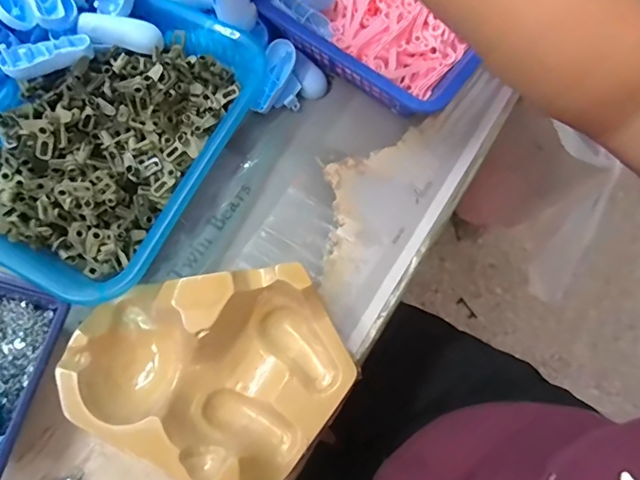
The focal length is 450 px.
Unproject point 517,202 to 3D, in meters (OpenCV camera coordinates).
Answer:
(0.457, -0.087, 1.098)

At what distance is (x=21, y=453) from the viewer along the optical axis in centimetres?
31.6

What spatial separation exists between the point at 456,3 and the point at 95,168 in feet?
0.93

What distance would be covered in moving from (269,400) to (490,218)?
0.95 meters

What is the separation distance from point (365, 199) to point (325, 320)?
12.2 cm

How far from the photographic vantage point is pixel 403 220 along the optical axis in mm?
399

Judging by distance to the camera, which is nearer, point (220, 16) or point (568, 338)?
point (220, 16)

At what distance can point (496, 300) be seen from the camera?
1.11 m

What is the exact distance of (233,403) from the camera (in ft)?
1.07

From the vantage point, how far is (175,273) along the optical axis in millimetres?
369

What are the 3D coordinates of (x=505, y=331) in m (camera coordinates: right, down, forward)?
(0.428, 0.212, 1.095)

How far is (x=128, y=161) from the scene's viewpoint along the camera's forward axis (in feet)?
1.11

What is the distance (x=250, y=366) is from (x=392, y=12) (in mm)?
334

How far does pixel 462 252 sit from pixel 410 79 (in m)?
0.81

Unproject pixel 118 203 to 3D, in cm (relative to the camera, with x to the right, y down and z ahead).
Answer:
(-15.8, -2.9, 33.9)

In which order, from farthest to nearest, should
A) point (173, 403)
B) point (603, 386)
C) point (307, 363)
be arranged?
point (603, 386) > point (307, 363) > point (173, 403)

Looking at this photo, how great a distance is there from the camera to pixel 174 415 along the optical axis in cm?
29.9

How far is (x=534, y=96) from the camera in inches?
12.57

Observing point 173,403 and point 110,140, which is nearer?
point 173,403

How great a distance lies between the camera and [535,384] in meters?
0.52

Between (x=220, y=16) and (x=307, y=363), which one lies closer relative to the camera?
(x=307, y=363)

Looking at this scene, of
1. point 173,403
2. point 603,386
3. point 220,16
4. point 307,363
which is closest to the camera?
point 173,403

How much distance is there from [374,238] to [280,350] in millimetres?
124
